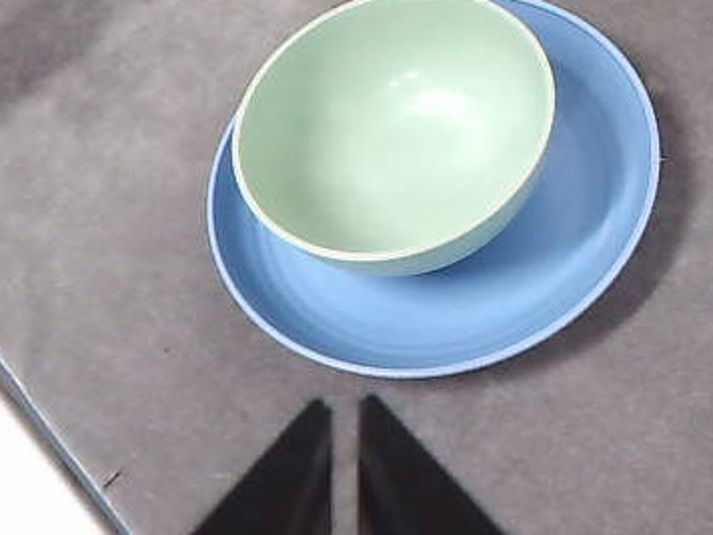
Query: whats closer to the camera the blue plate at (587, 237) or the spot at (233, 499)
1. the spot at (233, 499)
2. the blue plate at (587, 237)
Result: 1. the spot at (233, 499)
